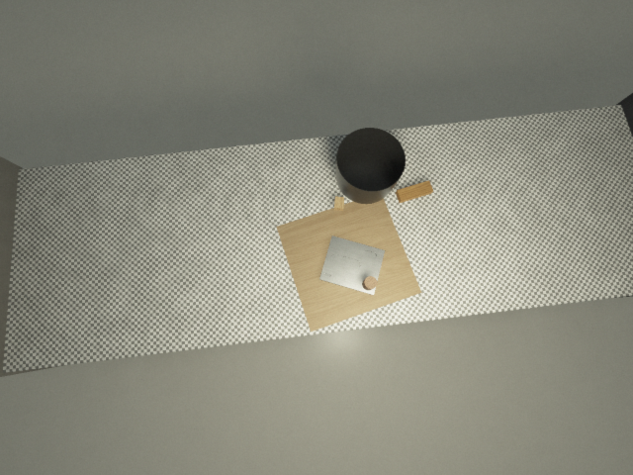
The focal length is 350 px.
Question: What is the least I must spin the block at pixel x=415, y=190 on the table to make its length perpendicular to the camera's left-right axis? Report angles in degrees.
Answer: Around 72°.

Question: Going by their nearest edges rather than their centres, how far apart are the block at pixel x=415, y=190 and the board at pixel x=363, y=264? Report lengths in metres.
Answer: Around 0.16m.

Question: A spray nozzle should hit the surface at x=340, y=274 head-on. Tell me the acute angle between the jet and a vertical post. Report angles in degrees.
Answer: Around 0°.

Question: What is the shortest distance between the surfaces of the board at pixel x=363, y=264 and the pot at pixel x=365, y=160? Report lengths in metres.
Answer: Around 0.12m.

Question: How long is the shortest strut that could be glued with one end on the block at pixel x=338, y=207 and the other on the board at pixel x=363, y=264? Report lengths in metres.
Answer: Around 0.08m.

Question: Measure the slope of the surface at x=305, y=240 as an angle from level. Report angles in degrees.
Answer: Around 0°.

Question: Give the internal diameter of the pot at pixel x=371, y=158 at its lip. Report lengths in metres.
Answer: Around 0.19m.

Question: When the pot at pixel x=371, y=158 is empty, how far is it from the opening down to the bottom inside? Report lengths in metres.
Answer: Around 0.12m.

